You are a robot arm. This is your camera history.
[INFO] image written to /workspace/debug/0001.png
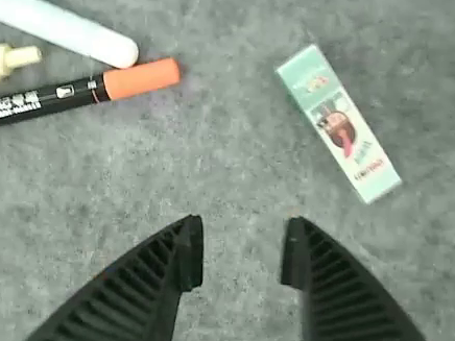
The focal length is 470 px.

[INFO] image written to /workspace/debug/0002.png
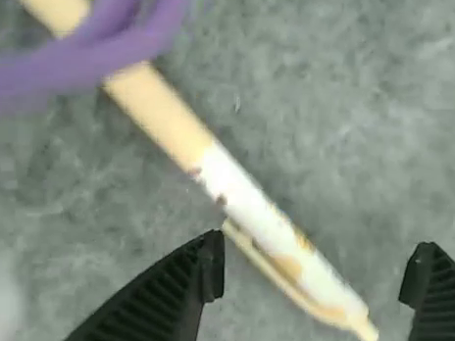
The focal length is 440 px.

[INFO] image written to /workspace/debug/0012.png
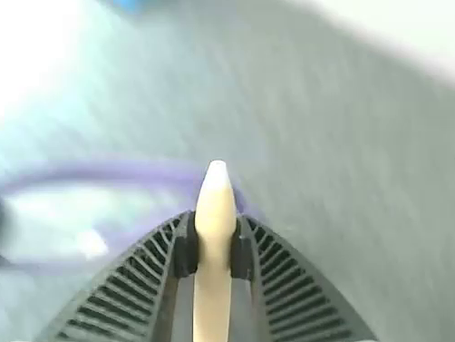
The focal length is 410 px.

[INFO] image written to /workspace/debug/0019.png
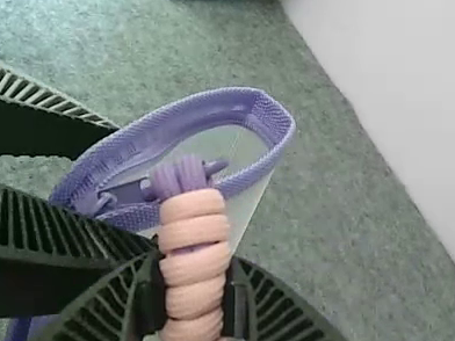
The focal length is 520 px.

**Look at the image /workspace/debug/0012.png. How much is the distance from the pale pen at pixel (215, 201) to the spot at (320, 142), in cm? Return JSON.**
{"estimate_cm": 33.1}

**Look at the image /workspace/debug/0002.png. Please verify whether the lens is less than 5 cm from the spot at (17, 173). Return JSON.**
{"estimate": false}

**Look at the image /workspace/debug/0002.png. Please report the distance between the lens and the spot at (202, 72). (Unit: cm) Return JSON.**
{"estimate_cm": 11.3}

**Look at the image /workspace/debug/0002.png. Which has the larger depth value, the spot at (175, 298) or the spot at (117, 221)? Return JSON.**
{"estimate": "spot at (117, 221)"}

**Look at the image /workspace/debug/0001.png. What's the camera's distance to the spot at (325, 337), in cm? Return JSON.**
{"estimate_cm": 8.7}

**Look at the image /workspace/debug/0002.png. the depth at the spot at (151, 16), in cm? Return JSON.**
{"estimate_cm": 10.8}

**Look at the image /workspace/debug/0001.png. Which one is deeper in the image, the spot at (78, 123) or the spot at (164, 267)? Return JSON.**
{"estimate": "spot at (78, 123)"}

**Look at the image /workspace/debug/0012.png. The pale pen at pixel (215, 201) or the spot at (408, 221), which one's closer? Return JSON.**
{"estimate": "pale pen at pixel (215, 201)"}

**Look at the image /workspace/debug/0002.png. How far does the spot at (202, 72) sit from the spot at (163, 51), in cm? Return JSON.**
{"estimate_cm": 1.1}

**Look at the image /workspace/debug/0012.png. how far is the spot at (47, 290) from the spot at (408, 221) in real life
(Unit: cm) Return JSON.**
{"estimate_cm": 33.7}

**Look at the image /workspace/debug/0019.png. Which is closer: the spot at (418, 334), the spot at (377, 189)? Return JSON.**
{"estimate": "spot at (418, 334)"}

